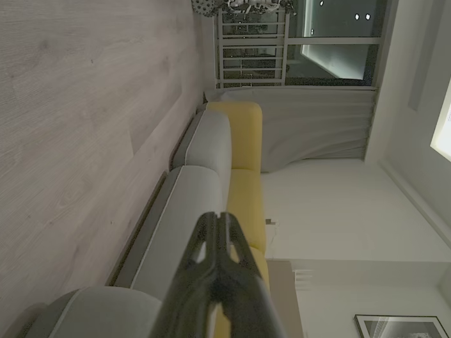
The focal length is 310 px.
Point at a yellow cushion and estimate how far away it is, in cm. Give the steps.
Pixel: (243, 111)
Edges: (234, 102), (234, 168)
Span in the image = 168 - 102 = 66 px
Actual span: about 64.1 cm
Distance = focal length * actual span / span in the image = 310 * 64.1 / 66 = 301.1 cm
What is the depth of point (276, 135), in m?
3.811
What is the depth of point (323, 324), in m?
2.305
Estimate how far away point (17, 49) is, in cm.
67.8
